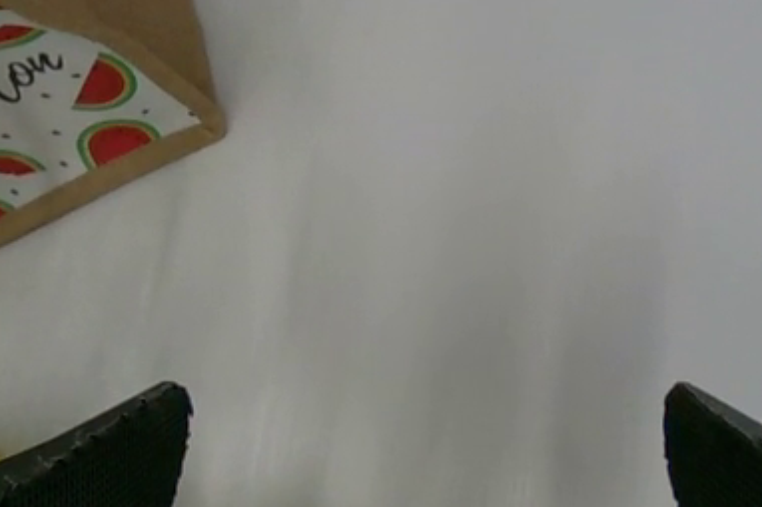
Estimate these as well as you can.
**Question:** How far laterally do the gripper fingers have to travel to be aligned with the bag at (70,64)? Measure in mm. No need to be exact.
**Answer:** left: 169 millimetres

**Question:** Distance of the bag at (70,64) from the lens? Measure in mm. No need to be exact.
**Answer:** about 364 millimetres

